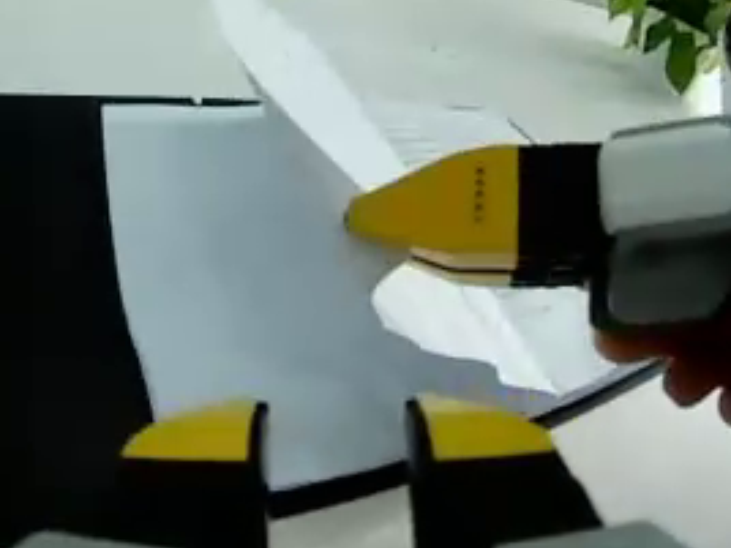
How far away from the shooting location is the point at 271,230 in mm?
319

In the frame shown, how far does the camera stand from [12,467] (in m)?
0.179

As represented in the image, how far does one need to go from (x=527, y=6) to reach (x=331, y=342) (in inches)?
42.20

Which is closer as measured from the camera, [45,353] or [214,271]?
[45,353]

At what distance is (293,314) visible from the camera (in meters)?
0.278

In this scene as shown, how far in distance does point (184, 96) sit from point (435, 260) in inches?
13.20

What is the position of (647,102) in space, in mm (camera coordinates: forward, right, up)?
(779, 439, 242)

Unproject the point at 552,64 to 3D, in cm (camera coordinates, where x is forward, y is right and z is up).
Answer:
(77.3, 28.0, 29.8)

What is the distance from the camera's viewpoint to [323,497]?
8.53 inches

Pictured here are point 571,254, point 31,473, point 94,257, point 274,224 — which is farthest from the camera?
point 274,224

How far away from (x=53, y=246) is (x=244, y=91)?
23.6 centimetres

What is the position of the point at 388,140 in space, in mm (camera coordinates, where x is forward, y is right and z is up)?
(419, 18, 99)

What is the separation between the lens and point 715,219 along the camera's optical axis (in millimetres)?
104

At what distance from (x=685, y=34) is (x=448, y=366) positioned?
2.539 ft

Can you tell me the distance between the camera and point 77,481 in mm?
186

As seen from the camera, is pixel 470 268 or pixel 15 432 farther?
pixel 15 432

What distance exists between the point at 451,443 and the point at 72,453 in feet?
0.532

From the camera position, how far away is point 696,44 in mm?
740

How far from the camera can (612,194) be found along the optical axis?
0.375 feet

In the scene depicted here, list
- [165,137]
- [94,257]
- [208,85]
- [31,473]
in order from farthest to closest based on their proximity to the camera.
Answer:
[208,85] > [165,137] > [94,257] > [31,473]

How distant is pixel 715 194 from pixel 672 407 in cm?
24.5

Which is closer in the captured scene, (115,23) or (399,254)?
(399,254)

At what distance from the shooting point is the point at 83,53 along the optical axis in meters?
0.419
